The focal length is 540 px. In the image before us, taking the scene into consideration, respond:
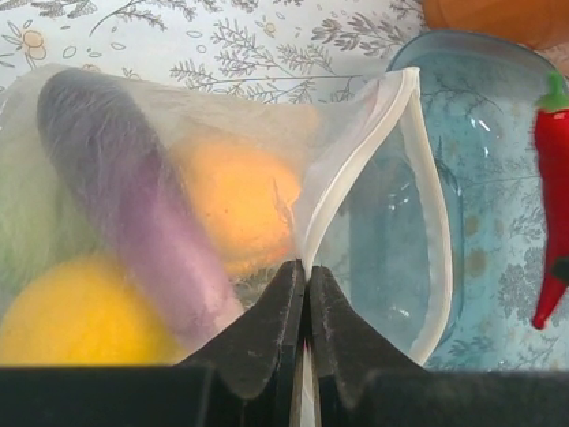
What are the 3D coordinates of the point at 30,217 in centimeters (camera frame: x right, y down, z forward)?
(-13.6, 0.2, 29.4)

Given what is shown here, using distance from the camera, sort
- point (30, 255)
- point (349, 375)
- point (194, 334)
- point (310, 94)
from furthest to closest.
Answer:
1. point (310, 94)
2. point (30, 255)
3. point (194, 334)
4. point (349, 375)

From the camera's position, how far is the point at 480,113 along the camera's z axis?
540mm

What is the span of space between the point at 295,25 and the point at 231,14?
5.6cm

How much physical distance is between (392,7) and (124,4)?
242mm

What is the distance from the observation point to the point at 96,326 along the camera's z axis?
0.724ft

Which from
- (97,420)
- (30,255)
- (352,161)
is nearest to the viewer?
(97,420)

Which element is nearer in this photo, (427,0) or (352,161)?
(352,161)

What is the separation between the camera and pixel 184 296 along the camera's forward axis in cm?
21.3

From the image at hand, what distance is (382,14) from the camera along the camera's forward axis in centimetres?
47.5

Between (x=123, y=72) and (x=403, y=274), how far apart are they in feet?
0.891

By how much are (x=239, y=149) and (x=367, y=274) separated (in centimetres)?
21.6

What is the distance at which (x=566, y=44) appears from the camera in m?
0.442

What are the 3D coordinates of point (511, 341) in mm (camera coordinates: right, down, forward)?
(243, 138, 561)

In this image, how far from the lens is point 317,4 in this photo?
43.9 centimetres

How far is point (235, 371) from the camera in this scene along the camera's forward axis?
0.076m

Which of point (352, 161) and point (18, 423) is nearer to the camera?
point (18, 423)

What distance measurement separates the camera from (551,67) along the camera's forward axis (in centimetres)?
47.3

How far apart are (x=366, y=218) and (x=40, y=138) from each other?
0.842 feet

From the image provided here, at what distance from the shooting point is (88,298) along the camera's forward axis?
0.739ft

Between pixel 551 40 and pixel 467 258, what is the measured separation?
0.216m

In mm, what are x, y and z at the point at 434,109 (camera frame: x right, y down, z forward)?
(144, -99, 506)

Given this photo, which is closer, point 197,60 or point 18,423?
point 18,423
